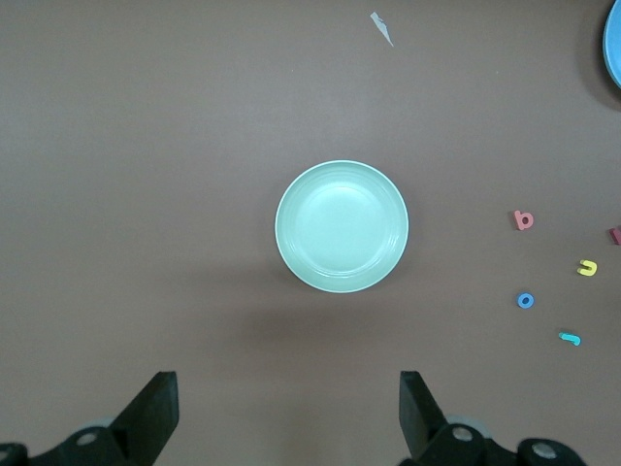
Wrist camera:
the green plate at <342, 225> depth (from camera) - 57.6cm
camera range to point <150, 17> - 53.4cm
camera-to-point <235, 307> distance - 59.7cm
est. distance point <594, 404> to point <370, 449> - 38.6cm
point <594, 404> depth estimate - 63.0cm
measured depth of point <29, 419> - 62.0cm
d(point <225, 342>, point <235, 307>) - 6.1cm
camera depth of point <225, 342> - 60.5cm
